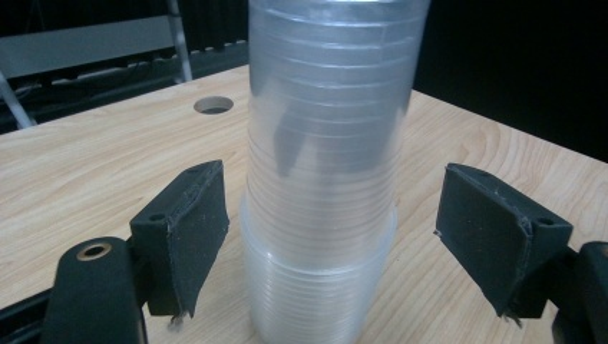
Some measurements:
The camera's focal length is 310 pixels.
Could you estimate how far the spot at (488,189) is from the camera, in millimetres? It's about 82 mm away.
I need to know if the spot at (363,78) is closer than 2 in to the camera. no
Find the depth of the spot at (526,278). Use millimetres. Depth: 70 mm.
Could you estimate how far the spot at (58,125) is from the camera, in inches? Its depth is about 13.7 in.
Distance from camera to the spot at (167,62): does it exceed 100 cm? yes
